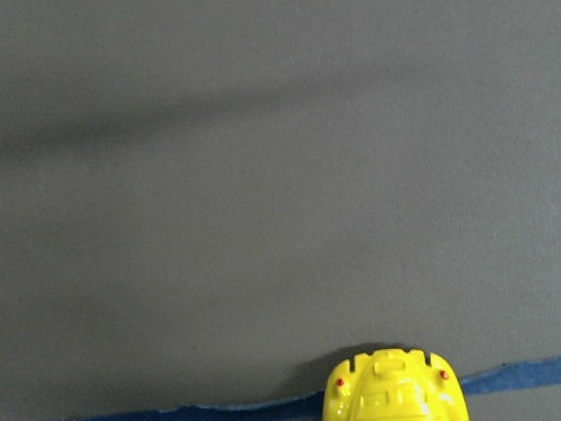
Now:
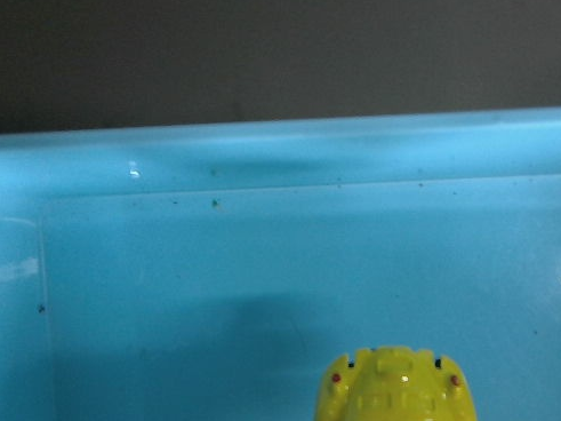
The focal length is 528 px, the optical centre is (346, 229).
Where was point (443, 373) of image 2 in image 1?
moved
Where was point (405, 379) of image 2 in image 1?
moved
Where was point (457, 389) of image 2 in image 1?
moved
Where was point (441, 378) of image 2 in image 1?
moved
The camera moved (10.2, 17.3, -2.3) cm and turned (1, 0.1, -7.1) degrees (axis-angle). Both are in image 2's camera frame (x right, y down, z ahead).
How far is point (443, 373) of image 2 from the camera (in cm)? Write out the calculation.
In image 1: it moved, so can't triangulate
Depth ≈ 14.5 cm
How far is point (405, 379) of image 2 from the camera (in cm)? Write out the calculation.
In image 1: it moved, so can't triangulate
Depth ≈ 14.1 cm
